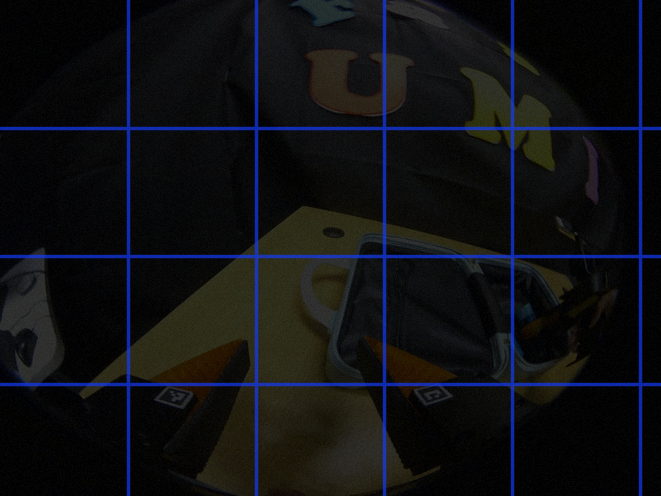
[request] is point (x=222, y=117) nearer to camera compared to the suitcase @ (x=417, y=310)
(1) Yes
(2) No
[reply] (2)
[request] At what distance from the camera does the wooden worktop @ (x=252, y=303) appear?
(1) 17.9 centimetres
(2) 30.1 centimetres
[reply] (2)
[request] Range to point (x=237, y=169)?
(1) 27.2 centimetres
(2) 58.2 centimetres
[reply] (2)
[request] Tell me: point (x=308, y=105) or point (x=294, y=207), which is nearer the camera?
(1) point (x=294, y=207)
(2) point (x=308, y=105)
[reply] (2)
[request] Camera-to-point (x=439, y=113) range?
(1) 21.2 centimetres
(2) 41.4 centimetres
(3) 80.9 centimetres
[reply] (2)
